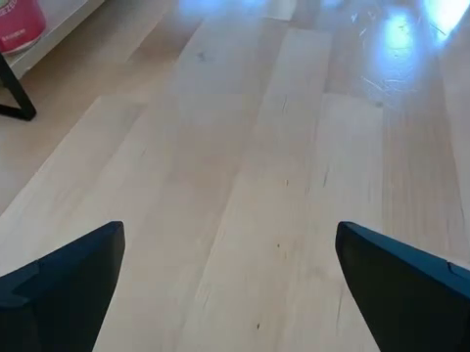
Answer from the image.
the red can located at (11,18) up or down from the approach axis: Up
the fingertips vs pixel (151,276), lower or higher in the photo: Higher
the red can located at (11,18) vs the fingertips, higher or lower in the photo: Higher
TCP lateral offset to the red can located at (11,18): Left by 5.6 inches
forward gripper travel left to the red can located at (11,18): 5.9 inches
